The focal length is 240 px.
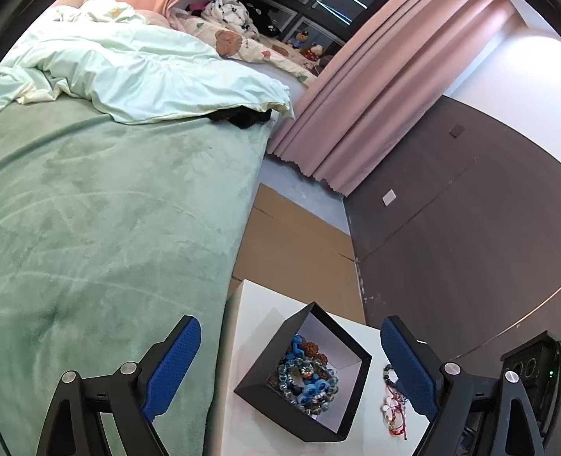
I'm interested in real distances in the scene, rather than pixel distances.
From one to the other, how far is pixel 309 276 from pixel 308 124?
3.079 feet

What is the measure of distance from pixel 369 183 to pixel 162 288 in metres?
1.630

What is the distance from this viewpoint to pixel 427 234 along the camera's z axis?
97.1cm

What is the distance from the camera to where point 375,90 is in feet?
3.964

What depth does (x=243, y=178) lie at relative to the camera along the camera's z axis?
458 millimetres

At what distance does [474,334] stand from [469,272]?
0.244m

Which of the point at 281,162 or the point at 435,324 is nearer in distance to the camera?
the point at 435,324

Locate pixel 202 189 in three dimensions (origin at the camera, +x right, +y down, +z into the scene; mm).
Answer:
(-122, -62, 364)

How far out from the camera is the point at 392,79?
1.183 m

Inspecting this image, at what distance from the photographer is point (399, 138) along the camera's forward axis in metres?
1.435

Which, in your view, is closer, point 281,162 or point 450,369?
point 450,369

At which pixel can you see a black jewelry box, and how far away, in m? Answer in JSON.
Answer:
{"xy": [356, 363], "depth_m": 0.247}

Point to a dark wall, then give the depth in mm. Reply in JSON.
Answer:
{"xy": [463, 232], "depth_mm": 790}

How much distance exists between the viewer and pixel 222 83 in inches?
21.70

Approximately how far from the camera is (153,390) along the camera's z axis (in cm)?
5.7

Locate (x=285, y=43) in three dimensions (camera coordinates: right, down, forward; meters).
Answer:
(0.029, -1.755, 1.794)

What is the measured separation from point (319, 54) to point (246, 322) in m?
2.385

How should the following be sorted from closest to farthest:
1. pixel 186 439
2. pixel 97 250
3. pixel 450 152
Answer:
pixel 186 439, pixel 97 250, pixel 450 152

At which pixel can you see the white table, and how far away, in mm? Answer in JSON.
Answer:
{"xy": [256, 310], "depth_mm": 272}

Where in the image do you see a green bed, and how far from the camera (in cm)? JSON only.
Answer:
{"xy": [92, 213], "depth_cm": 21.9}

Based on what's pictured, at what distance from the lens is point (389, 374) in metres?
0.312
